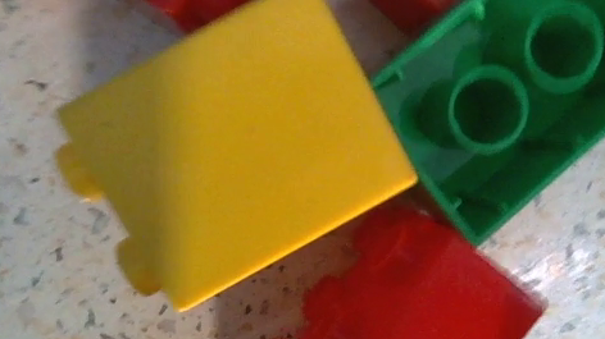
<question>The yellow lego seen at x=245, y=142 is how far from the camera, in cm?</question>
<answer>6.6 cm</answer>
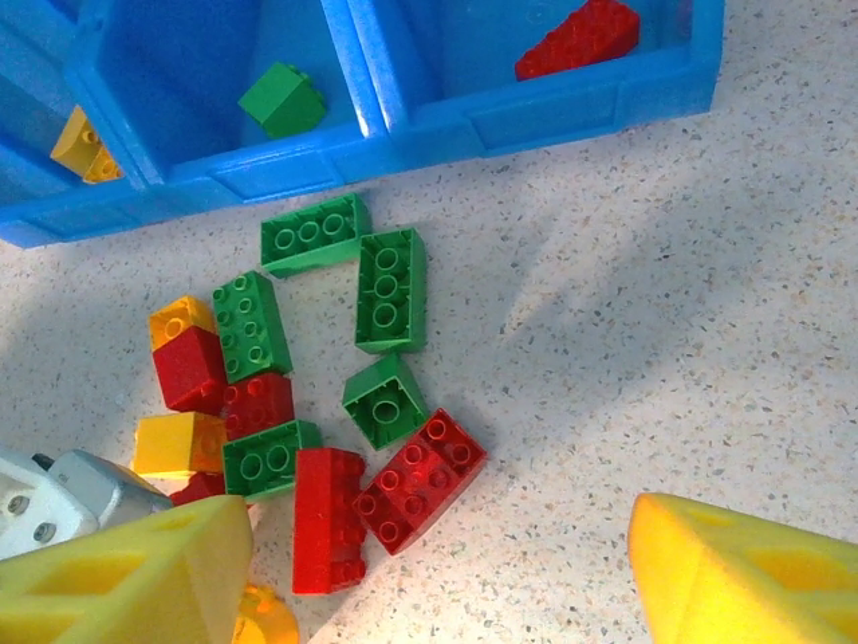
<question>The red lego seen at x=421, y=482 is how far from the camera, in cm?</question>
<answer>24.1 cm</answer>
